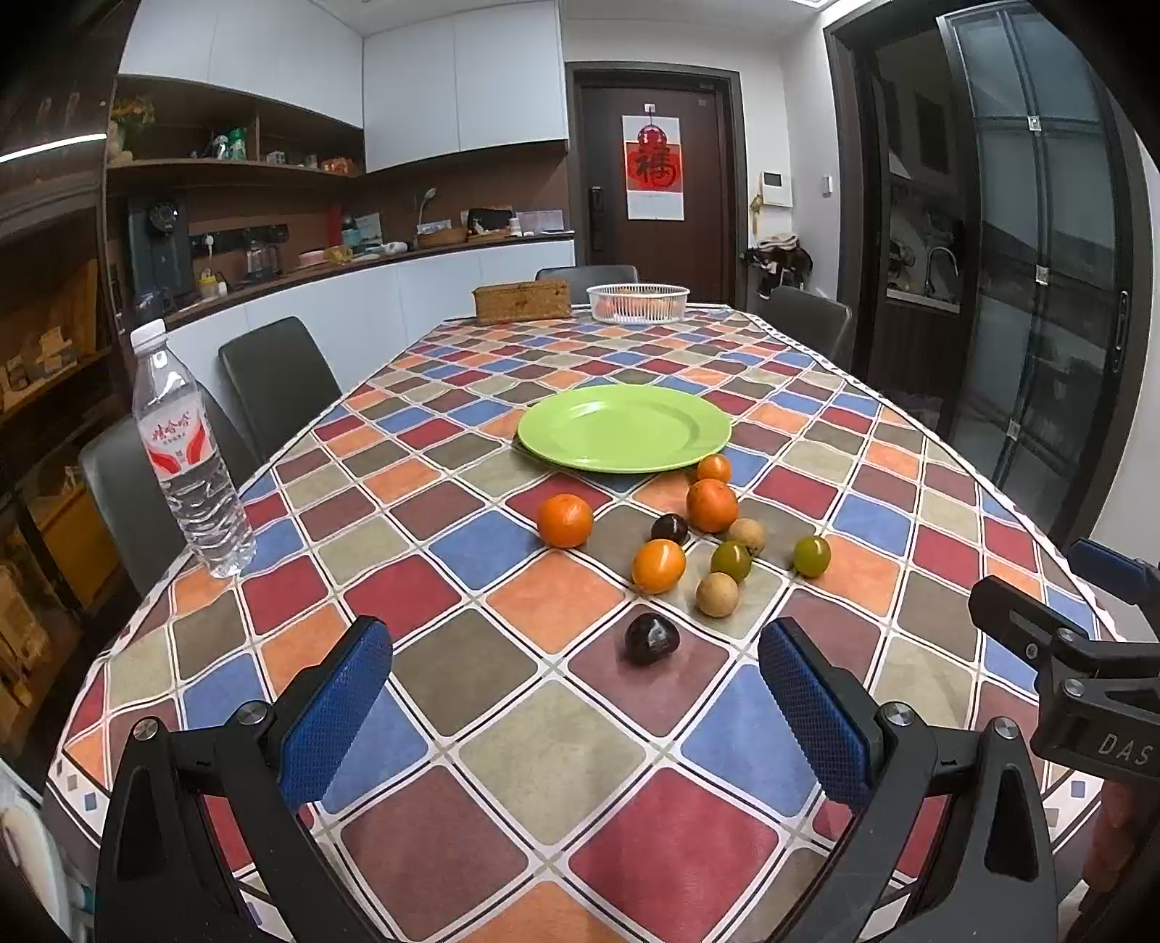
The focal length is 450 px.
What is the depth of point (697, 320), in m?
1.035
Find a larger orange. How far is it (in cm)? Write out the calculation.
Position in the image: (711, 505)
Opposite edges: (712, 479), (712, 534)
Span in pixels = 534 − 479 = 55 px
Actual span ≈ 4.0 cm
Distance = focal length × actual span / span in pixels = 450 × 4.0 / 55 = 32.7 cm
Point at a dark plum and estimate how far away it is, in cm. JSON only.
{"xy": [668, 527], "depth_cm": 30.1}
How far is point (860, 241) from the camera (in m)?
1.493
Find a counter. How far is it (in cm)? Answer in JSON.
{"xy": [464, 656], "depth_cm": 23.9}
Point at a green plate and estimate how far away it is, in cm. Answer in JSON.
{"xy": [623, 427], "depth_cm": 47.6}
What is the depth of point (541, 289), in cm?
106.8
